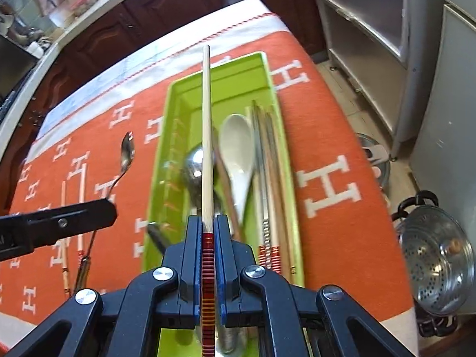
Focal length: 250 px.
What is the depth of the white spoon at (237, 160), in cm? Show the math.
Actual size: about 10.3 cm
Opposite edges: (235, 114), (240, 223)
Apparent size = sqrt((240 - 235)^2 + (223 - 114)^2) = 109 px
Depth = focal length * actual size / apparent size = 250 * 10.3 / 109 = 23.6 cm
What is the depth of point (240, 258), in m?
0.090
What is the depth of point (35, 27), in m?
0.936
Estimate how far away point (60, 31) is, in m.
1.000
